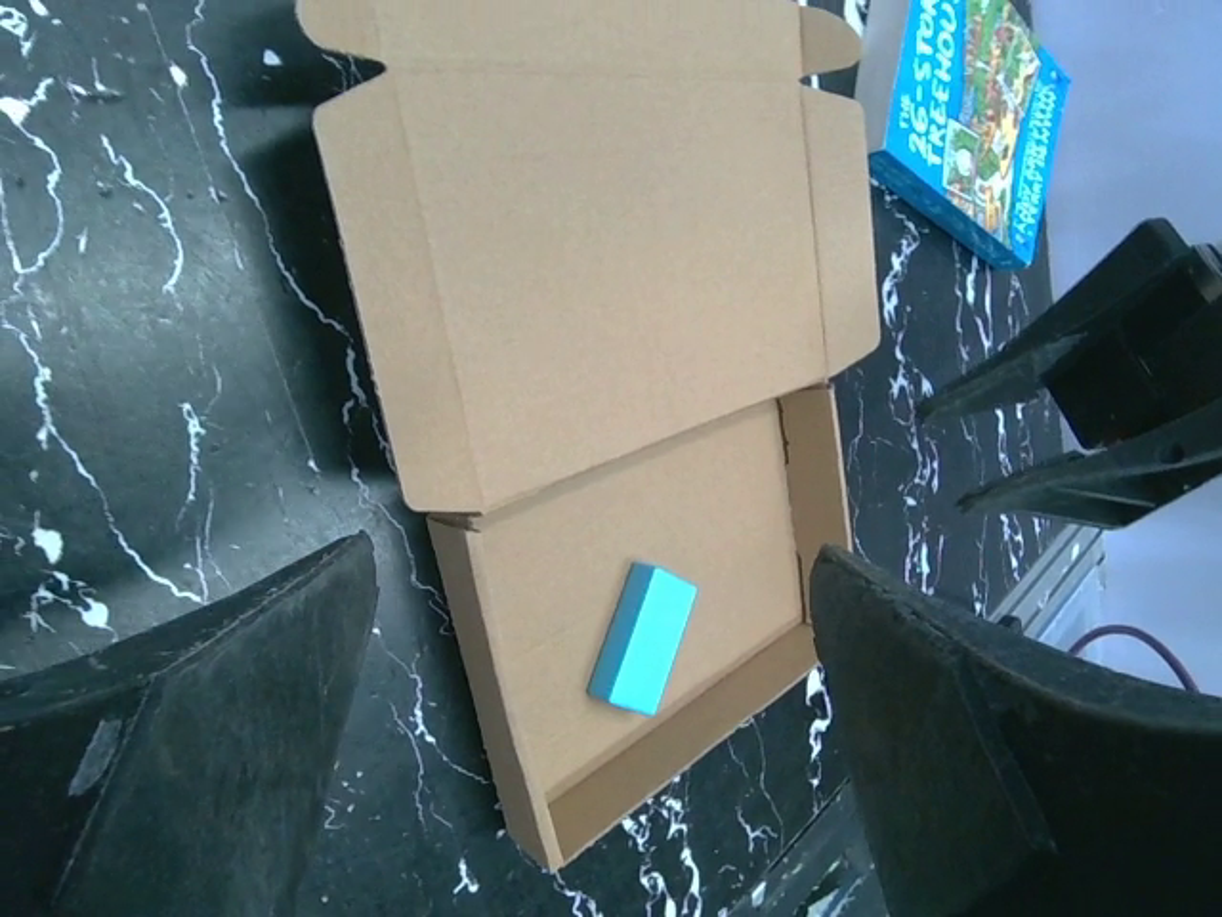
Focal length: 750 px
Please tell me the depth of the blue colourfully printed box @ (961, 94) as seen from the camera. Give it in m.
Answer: 0.427
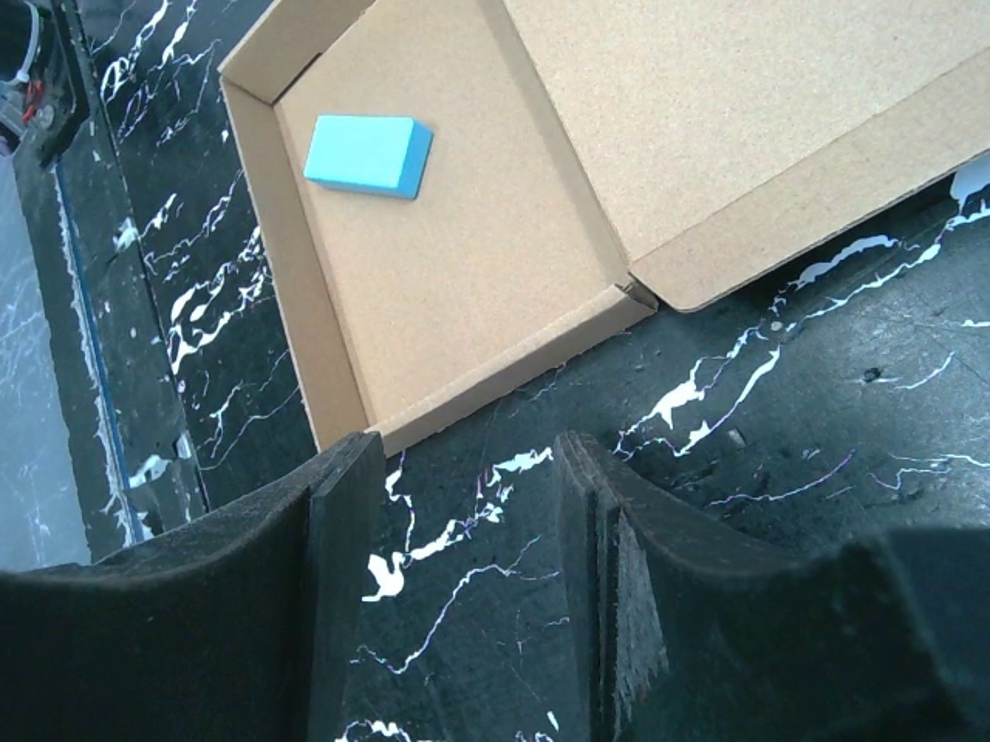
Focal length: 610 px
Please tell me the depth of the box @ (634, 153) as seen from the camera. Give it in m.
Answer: 0.169
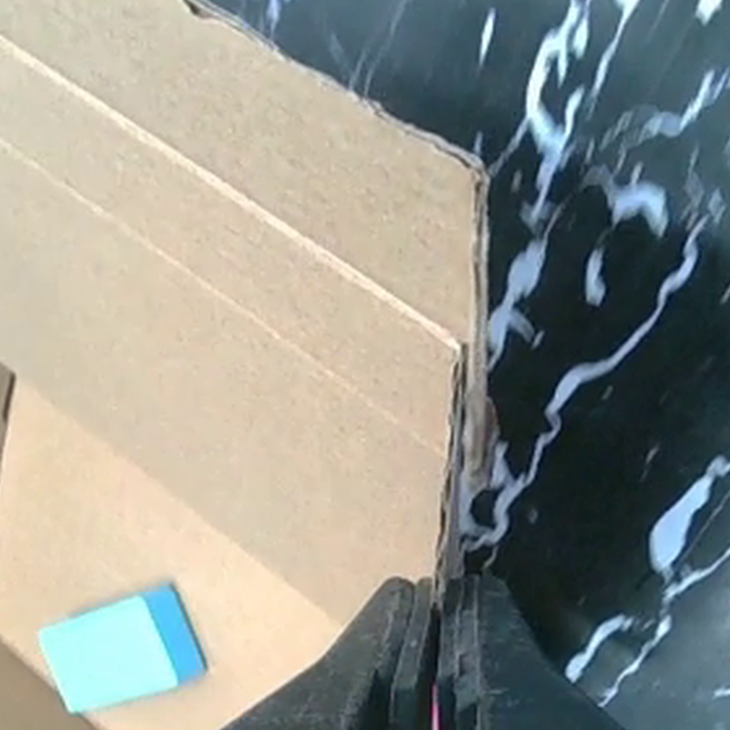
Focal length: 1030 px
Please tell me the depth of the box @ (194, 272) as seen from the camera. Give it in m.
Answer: 0.189
